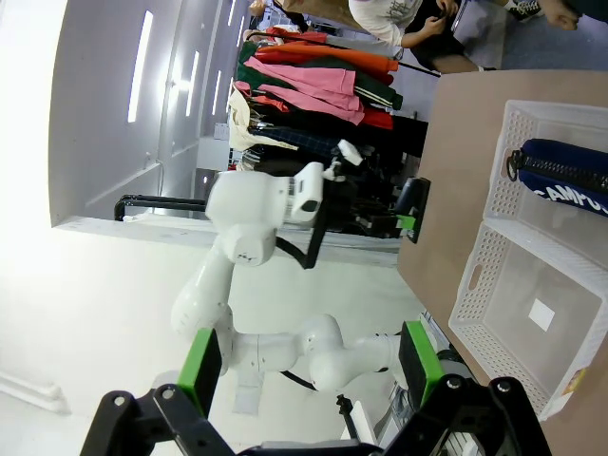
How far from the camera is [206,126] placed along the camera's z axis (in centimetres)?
575.7

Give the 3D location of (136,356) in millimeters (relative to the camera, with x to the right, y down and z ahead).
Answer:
(-1165, 827, 2041)

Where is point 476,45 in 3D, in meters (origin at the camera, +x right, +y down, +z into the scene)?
(1.013, -1.141, 1.681)

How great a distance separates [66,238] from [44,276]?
38.7 centimetres

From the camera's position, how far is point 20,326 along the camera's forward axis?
1.93 metres

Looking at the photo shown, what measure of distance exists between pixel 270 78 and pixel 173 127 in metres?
2.95

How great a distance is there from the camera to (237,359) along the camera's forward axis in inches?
34.20

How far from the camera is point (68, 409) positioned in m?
2.21

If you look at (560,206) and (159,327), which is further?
(159,327)

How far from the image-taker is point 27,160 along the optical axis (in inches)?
62.34

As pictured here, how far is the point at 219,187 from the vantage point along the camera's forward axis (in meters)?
0.52

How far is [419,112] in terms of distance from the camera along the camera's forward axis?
2582mm

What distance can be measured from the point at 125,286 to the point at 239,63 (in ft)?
4.88

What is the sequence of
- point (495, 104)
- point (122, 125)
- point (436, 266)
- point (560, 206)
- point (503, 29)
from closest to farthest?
1. point (560, 206)
2. point (495, 104)
3. point (436, 266)
4. point (503, 29)
5. point (122, 125)

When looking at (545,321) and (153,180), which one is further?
(153,180)

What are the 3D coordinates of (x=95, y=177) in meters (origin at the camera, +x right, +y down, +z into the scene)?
(-1.660, -0.450, 2.315)

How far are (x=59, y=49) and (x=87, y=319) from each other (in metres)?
1.73

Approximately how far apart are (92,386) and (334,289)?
2.02 meters

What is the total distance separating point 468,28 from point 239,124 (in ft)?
5.12

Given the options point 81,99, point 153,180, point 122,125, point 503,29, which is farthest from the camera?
point 153,180

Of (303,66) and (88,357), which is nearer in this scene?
(303,66)

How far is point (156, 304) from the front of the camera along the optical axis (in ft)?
6.32

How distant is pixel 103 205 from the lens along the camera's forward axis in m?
2.52
